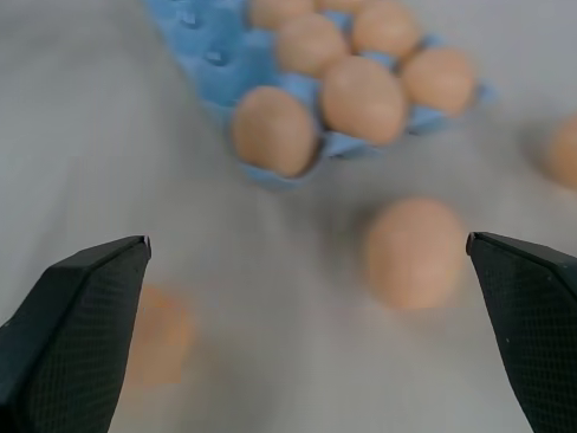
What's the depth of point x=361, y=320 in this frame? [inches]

The depth is 7.5 in.

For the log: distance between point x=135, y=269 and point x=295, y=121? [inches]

Just about 5.2 in.

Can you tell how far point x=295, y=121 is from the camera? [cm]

Around 20.9 cm.

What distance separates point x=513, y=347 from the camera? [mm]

I'd estimate 84 mm.

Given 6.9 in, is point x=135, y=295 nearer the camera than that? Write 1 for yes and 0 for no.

1

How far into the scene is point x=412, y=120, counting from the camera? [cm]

23.7 cm, roughly.

